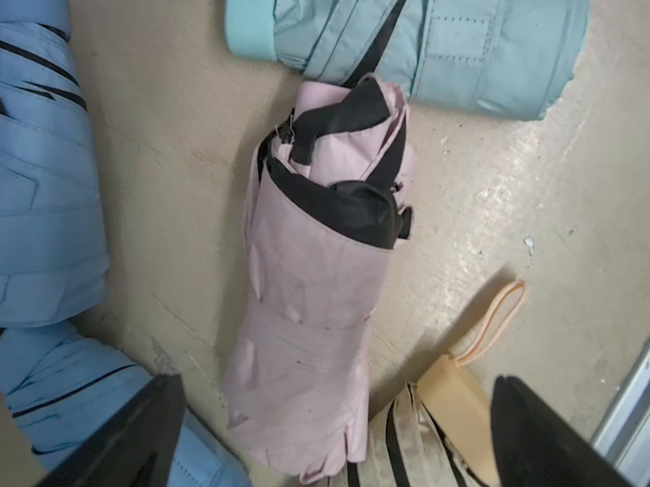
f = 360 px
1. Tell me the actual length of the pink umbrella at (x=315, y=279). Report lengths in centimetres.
16.5 cm, roughly.
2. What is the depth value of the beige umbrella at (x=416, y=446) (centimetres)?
17.9 cm or so.
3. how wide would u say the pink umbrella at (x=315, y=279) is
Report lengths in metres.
Probably around 0.059 m.
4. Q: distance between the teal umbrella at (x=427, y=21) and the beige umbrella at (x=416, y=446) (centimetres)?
They're about 18.9 cm apart.
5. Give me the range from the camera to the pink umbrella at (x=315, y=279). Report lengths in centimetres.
14.0 cm, roughly.
